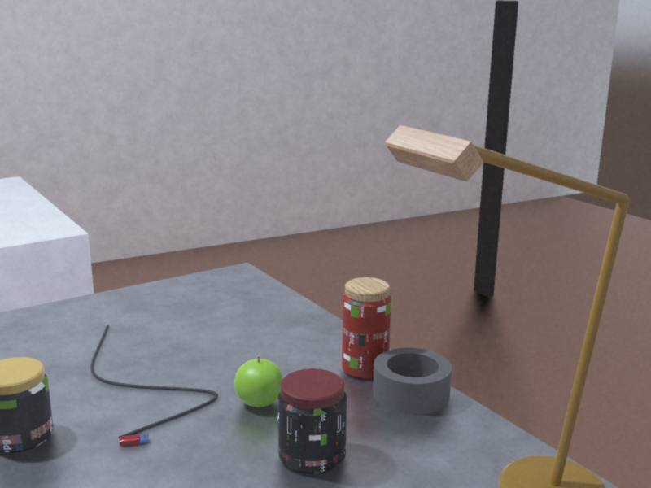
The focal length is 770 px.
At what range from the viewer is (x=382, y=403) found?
1.105 meters

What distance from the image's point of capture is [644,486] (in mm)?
2476

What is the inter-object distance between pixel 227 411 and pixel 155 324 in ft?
1.092

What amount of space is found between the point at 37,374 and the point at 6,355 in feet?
0.992

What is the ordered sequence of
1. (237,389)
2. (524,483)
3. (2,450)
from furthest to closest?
1. (237,389)
2. (2,450)
3. (524,483)

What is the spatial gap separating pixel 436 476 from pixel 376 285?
315 millimetres

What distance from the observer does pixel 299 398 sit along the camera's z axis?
36.12 inches

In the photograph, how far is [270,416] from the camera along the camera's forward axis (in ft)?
3.532

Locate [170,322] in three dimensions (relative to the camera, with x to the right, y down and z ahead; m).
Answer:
(-0.277, 0.141, 1.374)

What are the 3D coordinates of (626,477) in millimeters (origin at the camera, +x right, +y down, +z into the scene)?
(988, 768, 2521)

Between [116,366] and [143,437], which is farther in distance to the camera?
[116,366]

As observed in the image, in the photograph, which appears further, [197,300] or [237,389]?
[197,300]

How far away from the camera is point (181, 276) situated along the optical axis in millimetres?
1590

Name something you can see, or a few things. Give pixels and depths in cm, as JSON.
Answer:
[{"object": "plug", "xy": [133, 439], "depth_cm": 100.3}, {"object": "jar", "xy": [312, 420], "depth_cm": 91.9}]

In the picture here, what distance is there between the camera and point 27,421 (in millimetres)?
975

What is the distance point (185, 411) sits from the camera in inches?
42.38

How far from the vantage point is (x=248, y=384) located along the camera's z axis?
1.068 meters

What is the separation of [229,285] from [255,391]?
1.650 feet
